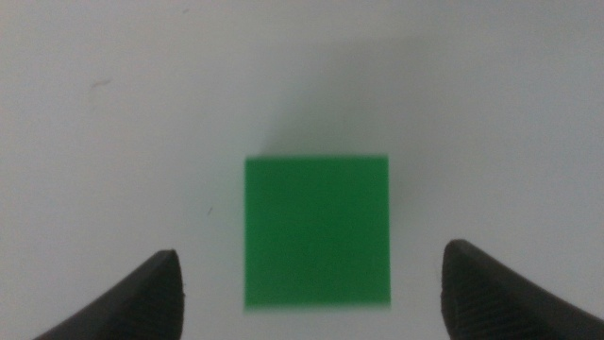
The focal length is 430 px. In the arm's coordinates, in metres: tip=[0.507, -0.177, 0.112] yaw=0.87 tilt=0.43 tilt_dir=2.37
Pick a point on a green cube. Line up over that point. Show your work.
Green cube: pixel (317, 232)
Where the gripper would land: (314, 257)
Error right in the picture ≈ 0.001 m
Error up in the picture ≈ 0.009 m
Picture right, in the arm's axes = (cos(yaw), sin(yaw)) = (cos(0.87), sin(0.87)) = (0.645, 0.764)
Picture up, in the arm's axes = (-sin(yaw), cos(yaw)) = (-0.764, 0.645)
Move = error right × picture right + error up × picture up = 0.001 × (0.645, 0.764) + 0.009 × (-0.764, 0.645) = (-0.006, 0.007) m
New position = tip + move = (0.507, -0.177) + (-0.006, 0.007) = (0.501, -0.170) m
Distance to move = √((-0.006)² + 0.007²) = 0.009 m
Lined up before moving (within 0.02 m)? 0.009 < 0.02, so yes
